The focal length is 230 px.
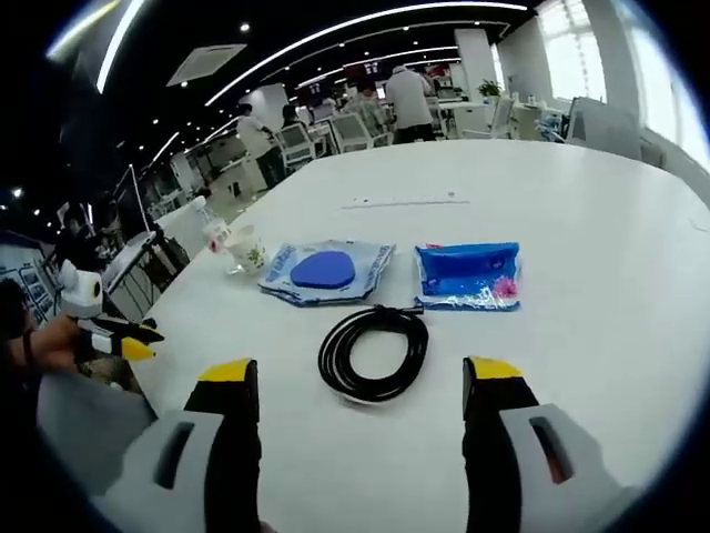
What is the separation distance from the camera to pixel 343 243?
0.384m

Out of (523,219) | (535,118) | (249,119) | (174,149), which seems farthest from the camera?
(174,149)

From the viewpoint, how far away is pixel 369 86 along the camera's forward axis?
7.704 feet

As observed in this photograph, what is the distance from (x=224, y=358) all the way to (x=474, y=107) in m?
3.021

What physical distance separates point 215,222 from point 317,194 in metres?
0.331

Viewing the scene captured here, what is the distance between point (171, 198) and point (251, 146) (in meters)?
3.041

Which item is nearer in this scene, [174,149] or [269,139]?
[269,139]

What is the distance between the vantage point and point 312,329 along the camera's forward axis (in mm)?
282

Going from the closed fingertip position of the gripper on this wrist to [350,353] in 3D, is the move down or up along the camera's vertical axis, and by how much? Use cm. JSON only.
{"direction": "down", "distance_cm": 4.1}

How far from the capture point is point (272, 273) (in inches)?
14.82

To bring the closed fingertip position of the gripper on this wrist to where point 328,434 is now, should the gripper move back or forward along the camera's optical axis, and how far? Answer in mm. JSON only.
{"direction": "forward", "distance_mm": 45}

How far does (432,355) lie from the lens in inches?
8.36

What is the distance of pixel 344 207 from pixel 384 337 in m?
0.360

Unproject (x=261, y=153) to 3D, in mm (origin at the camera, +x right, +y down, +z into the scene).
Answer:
(-1450, -1622, 3017)

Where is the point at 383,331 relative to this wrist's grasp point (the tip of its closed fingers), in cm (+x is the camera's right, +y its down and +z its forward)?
(1.6, 2.0, 12.5)

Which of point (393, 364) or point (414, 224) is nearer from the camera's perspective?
point (393, 364)

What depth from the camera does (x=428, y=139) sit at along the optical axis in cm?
220.3

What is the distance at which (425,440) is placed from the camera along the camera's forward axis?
5.87 inches

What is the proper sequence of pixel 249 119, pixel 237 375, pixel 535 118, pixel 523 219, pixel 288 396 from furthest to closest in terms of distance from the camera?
pixel 249 119, pixel 535 118, pixel 523 219, pixel 288 396, pixel 237 375

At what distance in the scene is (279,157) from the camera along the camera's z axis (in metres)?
3.083

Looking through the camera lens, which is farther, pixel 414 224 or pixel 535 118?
pixel 535 118

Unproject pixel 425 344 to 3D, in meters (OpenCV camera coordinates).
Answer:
(0.062, 0.077, 0.205)

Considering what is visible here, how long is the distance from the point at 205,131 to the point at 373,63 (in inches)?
169.80

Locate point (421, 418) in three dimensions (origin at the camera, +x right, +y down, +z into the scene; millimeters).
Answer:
(54, 134, 167)

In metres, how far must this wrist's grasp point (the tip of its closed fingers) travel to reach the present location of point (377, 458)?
0.110

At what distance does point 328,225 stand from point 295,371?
12.43 inches

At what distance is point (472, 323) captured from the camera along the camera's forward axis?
225 millimetres
